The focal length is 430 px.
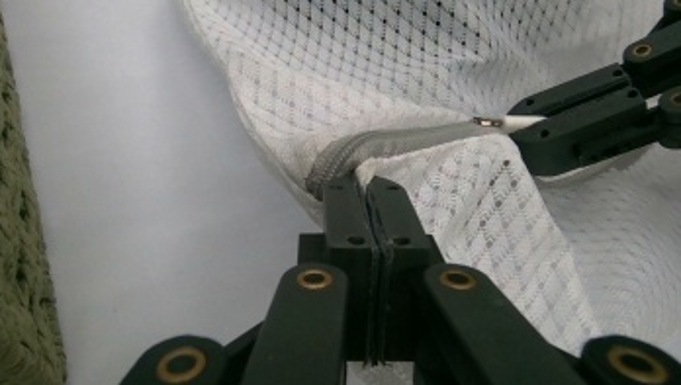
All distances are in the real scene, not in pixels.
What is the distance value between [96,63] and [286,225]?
124mm

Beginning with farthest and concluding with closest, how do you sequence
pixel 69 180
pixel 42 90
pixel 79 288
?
pixel 42 90, pixel 69 180, pixel 79 288

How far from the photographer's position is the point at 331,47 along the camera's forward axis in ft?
0.666

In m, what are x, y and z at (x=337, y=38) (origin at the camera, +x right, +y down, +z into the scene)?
(-0.002, -0.074, 0.203)

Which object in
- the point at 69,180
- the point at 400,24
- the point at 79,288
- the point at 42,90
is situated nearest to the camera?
the point at 79,288

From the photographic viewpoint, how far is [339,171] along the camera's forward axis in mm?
107

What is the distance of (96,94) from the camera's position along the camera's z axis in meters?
0.180

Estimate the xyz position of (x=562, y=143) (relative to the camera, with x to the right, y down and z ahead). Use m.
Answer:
(0.071, -0.016, 0.139)

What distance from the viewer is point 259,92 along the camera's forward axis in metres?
0.141

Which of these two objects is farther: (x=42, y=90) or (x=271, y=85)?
(x=42, y=90)

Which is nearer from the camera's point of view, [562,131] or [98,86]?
[562,131]

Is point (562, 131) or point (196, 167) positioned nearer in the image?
point (562, 131)

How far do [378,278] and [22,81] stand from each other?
19.0 cm

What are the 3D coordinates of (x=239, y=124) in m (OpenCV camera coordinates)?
(-0.045, -0.030, 0.186)

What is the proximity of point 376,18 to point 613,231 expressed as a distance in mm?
138

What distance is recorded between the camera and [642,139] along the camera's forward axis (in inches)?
5.36

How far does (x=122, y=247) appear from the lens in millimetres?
140

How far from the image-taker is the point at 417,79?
20.6 cm

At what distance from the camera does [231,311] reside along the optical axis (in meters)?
0.134

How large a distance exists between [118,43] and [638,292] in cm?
25.0

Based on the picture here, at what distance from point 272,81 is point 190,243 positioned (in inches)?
2.49

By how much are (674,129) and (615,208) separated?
0.058 m

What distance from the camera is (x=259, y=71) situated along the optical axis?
14.9 centimetres
